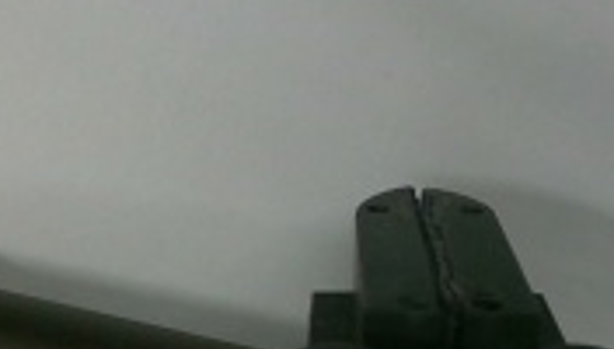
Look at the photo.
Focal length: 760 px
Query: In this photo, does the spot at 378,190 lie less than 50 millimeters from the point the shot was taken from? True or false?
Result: False
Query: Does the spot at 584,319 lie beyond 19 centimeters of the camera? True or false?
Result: False
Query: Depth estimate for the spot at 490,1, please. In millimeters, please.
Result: That's 114 millimeters.
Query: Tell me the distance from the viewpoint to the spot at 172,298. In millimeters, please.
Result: Approximately 117 millimeters.
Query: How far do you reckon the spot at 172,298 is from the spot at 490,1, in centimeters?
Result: The distance is about 6.6 centimeters.
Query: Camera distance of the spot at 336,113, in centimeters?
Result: Its depth is about 11.5 centimeters.
